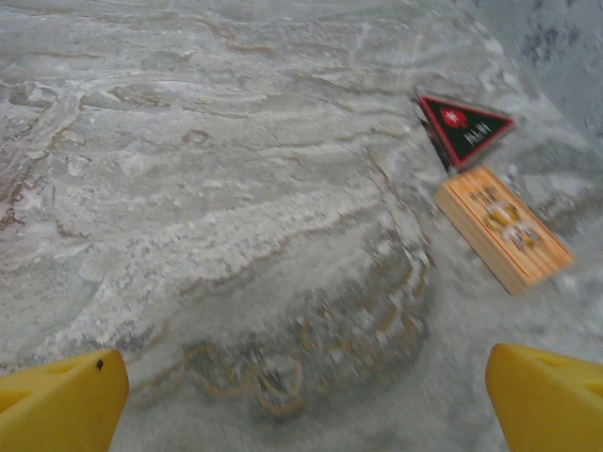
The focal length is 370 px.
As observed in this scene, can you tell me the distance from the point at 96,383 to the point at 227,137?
0.152 meters

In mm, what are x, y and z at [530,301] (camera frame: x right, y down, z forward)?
(102, 34, 163)

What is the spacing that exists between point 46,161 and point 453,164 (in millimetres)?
218

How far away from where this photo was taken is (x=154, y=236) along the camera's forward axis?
0.560 feet

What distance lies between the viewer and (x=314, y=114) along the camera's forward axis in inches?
8.76

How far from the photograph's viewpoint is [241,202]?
18.4 cm

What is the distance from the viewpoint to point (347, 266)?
168mm

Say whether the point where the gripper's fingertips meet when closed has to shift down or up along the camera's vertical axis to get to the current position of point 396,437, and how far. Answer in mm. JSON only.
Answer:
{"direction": "down", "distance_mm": 41}

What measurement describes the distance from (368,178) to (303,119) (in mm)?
56

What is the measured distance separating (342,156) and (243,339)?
11.2 centimetres

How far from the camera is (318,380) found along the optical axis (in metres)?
0.140

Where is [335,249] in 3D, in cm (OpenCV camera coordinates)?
(1.5, 1.1, 17.3)

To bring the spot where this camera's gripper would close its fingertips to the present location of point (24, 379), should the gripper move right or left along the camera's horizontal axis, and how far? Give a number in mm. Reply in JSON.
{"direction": "left", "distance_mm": 58}

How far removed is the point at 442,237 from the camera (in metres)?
0.179

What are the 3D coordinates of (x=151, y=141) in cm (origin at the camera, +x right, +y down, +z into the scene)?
(-8.4, -4.7, 20.3)

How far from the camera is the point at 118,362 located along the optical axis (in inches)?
3.62

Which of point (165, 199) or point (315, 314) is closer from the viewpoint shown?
point (315, 314)

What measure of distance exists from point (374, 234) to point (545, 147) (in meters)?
0.130

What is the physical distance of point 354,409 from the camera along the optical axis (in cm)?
13.6

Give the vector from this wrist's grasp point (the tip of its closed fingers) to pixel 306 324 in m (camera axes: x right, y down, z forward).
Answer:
(0.001, 0.005, 0.059)

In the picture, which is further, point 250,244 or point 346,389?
point 250,244

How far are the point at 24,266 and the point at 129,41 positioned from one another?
17.4 centimetres

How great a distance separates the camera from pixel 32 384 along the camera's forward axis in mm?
72

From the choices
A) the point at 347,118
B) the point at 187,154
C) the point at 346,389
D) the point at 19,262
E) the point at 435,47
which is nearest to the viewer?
the point at 346,389

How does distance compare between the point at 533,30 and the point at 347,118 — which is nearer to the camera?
the point at 347,118

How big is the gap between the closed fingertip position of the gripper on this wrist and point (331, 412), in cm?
5.4

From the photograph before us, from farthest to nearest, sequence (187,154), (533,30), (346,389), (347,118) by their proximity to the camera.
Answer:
(533,30) → (347,118) → (187,154) → (346,389)
